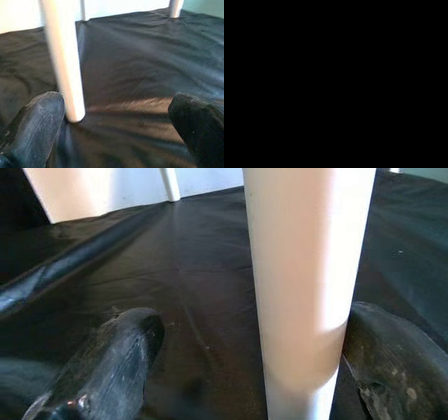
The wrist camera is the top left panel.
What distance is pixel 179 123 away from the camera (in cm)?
9.3

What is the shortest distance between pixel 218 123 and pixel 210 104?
1.0 cm

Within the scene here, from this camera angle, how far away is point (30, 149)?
0.197 feet

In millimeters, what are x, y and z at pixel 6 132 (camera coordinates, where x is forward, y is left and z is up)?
(61, 37, -17)

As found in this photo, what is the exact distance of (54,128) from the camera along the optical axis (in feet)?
0.282

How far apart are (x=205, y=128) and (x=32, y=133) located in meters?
0.067

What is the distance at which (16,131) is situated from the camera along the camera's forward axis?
6.0cm

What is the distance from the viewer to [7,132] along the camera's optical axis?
61mm

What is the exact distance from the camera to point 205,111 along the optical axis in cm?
7.5

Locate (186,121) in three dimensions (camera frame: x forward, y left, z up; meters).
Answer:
(0.087, -0.035, -0.018)

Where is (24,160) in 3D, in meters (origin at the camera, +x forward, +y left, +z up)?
(0.057, 0.029, -0.025)

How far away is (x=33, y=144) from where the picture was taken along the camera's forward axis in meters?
0.062

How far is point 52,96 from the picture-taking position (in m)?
0.088
